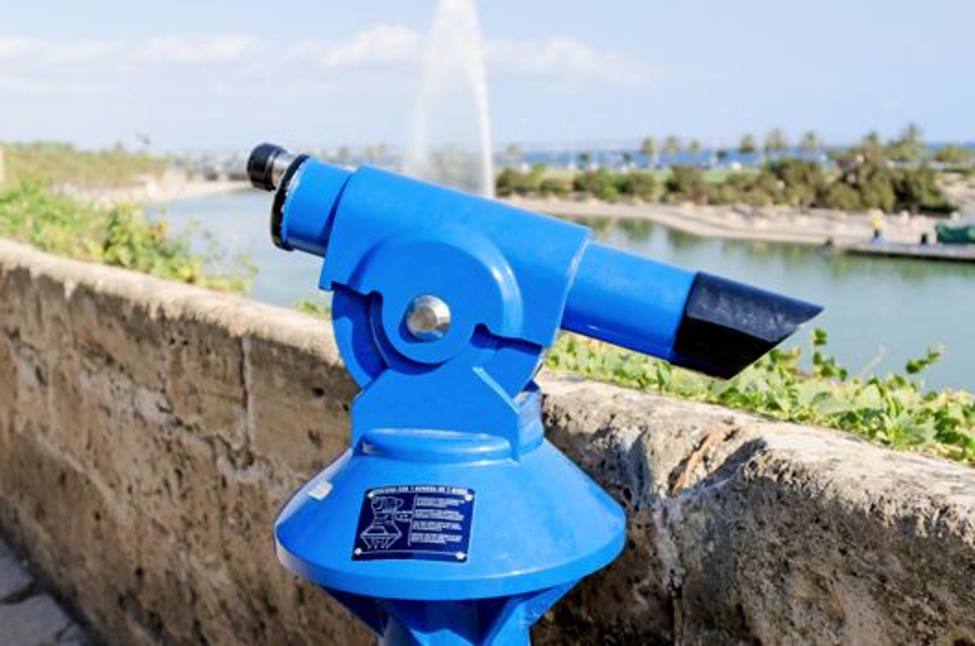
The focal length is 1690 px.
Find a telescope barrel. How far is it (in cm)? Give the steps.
Pixel: (597, 277)
Opposite edges: (248, 172), (791, 333)
Size in pixels = sqrt((791 - 248)^2 + (333 - 172)^2) = 566 px
Actual size ≈ 65.0 cm
Depth = focal length * actual size / size in pixels = 1690 * 65.0 / 566 = 194.1 cm
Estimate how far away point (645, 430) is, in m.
2.01
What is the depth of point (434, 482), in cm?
193.3
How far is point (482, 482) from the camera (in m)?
1.93
